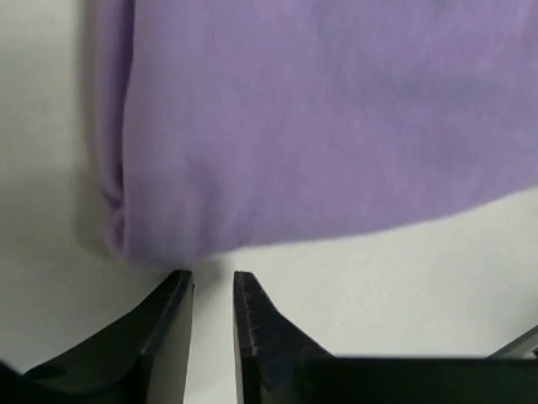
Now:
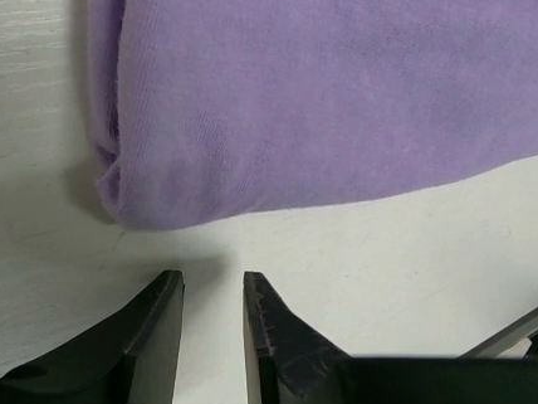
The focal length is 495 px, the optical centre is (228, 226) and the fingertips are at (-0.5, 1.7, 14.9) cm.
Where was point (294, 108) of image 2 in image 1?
[288, 154]
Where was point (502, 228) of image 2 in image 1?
[502, 250]
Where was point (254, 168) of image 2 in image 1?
[250, 209]
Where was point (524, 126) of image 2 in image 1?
[514, 166]
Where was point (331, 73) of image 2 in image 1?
[323, 121]
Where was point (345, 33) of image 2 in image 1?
[336, 85]
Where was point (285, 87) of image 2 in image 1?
[280, 136]
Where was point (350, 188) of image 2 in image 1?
[343, 224]
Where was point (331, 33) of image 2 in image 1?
[323, 85]
